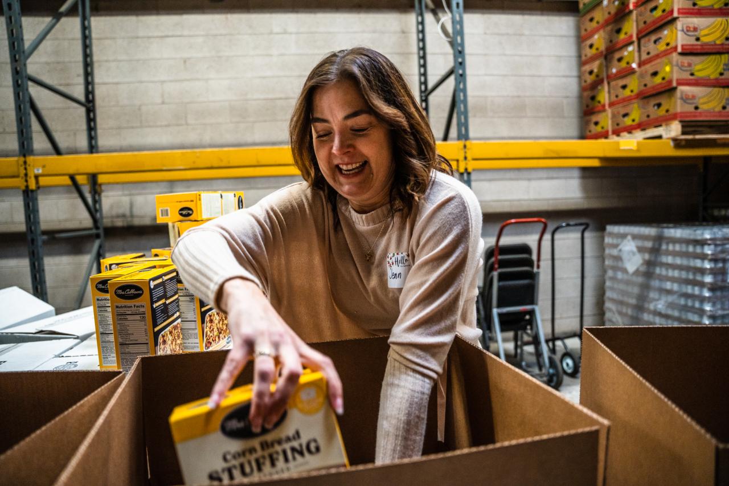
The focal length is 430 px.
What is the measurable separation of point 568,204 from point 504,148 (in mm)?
1419

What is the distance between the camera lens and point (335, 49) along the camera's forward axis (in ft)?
12.6

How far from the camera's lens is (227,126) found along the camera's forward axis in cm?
376

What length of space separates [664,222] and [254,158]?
3883mm

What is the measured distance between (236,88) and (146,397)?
3.46m

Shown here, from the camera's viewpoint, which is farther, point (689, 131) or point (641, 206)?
point (641, 206)

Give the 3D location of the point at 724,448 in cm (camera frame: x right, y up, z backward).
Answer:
(34, -19, -41)

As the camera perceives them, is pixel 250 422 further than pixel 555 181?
No

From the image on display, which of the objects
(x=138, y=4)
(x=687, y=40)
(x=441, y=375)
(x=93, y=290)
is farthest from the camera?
(x=138, y=4)

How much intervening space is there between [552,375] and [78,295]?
11.9 feet

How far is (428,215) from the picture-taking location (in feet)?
2.93

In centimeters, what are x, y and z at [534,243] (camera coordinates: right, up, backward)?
(160, 0, -404)

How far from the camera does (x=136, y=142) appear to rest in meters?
3.69

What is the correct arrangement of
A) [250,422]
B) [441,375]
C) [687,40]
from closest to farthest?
[250,422] < [441,375] < [687,40]

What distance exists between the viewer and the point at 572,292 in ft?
13.5

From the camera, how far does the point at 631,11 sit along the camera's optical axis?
330 cm

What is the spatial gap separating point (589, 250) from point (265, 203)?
13.0ft

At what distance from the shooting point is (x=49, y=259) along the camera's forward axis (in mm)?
3678

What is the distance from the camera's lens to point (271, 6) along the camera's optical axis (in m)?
3.70

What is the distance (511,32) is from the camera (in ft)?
13.0

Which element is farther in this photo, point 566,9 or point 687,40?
point 566,9

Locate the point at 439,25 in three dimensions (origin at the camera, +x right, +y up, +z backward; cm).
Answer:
(57, 165, -326)

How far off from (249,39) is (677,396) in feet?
12.8
